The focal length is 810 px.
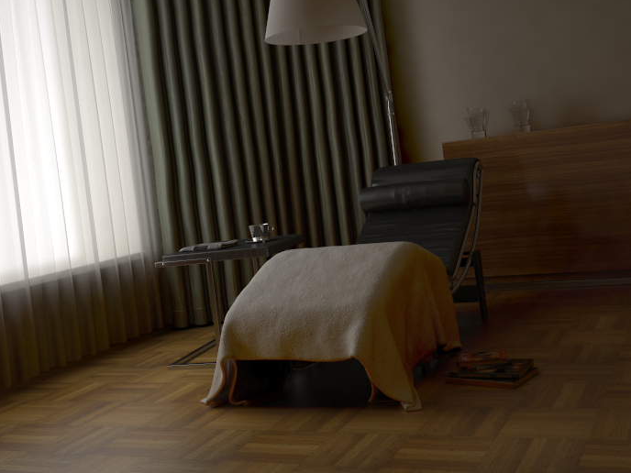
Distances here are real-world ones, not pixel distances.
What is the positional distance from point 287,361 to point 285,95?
2068 mm

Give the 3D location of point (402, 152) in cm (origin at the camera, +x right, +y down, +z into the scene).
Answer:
(57, -55, 531)

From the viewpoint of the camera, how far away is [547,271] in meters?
4.56

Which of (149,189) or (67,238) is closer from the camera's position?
(67,238)

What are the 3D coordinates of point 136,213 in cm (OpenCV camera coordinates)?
(-98, -13, 453)

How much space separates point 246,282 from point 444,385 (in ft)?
6.70

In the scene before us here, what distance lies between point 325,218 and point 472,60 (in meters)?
1.37

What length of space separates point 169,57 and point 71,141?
0.81 m

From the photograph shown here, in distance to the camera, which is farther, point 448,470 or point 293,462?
point 293,462

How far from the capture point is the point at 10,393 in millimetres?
3756

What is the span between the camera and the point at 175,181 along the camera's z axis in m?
4.74

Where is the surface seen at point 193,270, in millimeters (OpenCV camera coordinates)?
(-696, 194, 4742)

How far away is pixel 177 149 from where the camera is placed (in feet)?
15.3

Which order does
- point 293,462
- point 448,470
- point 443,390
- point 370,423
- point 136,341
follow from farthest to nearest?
point 136,341 > point 443,390 > point 370,423 > point 293,462 > point 448,470

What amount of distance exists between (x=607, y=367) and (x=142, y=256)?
2.61m

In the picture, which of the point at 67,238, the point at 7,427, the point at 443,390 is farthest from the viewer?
the point at 67,238

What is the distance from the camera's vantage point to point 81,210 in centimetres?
418

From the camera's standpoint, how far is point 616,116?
468 centimetres

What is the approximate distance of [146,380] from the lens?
144 inches

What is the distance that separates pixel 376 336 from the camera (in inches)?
110

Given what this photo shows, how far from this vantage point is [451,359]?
332cm

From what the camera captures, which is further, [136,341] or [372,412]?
[136,341]

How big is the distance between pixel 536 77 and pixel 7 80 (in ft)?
9.79
